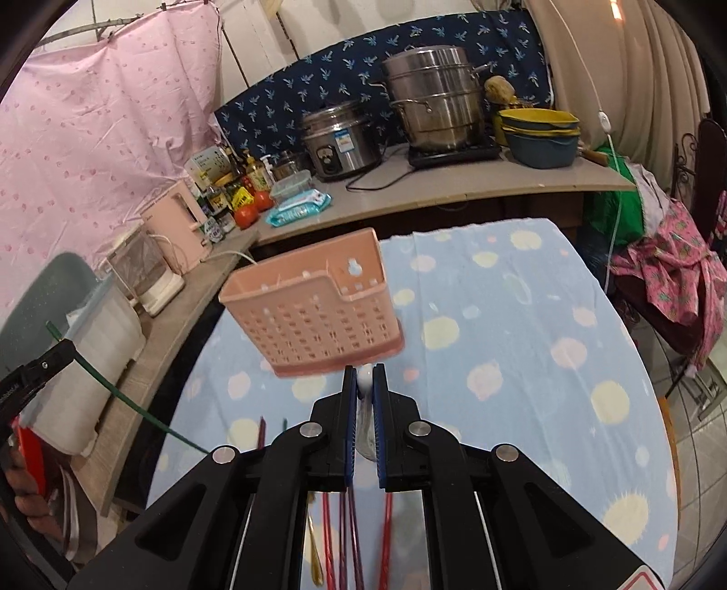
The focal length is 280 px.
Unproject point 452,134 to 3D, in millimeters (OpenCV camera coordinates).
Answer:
(248, -488, 670)

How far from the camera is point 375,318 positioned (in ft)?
1.04

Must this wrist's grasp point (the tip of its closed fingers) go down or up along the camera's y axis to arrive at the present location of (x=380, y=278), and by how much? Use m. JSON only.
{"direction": "up", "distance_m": 0.069}

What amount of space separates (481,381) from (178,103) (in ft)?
4.48

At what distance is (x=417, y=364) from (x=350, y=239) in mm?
167

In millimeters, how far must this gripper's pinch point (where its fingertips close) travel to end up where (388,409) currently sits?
40

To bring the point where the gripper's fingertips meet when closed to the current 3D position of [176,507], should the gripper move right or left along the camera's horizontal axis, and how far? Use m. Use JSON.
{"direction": "left", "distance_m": 0.046}

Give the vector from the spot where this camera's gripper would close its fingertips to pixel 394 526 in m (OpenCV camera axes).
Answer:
(0.026, 0.171, 0.074)

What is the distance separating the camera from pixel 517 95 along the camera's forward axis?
0.70 meters

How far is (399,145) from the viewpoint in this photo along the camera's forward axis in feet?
3.55

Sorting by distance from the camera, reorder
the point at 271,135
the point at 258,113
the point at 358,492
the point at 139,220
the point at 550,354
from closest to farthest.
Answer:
the point at 358,492, the point at 550,354, the point at 139,220, the point at 258,113, the point at 271,135

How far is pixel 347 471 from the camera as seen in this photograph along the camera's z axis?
2.57 inches

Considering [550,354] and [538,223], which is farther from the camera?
[538,223]

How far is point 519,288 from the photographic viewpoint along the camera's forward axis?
364mm

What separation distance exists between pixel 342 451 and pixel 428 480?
0.083 feet

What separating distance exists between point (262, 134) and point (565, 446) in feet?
4.77

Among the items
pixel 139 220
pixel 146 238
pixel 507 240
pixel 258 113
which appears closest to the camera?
pixel 507 240

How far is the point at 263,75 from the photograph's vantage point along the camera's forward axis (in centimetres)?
92.2

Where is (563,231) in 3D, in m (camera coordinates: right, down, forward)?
(0.614, -0.228, 0.697)

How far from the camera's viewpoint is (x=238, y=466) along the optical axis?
0.06m

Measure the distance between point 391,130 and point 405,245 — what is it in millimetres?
803

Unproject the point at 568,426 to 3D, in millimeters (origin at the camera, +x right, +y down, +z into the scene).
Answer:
(205, 123, 211)

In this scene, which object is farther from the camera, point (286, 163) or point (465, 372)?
point (286, 163)

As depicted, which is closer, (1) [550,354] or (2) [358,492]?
(2) [358,492]

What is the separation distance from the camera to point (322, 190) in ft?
2.89

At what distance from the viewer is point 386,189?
2.346ft

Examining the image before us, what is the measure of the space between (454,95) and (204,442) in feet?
3.10
